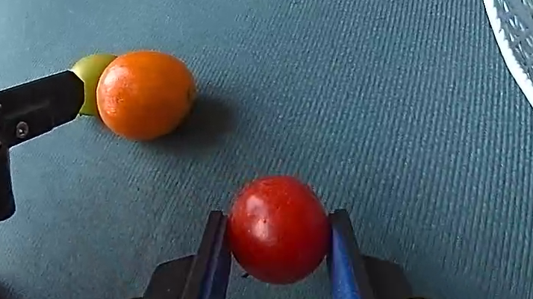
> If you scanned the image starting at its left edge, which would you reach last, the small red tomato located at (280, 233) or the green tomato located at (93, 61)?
the small red tomato
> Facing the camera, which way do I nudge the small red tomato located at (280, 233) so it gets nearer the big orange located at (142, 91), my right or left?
right
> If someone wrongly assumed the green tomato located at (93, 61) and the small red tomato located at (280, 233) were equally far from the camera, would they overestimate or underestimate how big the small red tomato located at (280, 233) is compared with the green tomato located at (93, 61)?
overestimate
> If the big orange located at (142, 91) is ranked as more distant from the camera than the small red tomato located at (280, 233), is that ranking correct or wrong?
correct
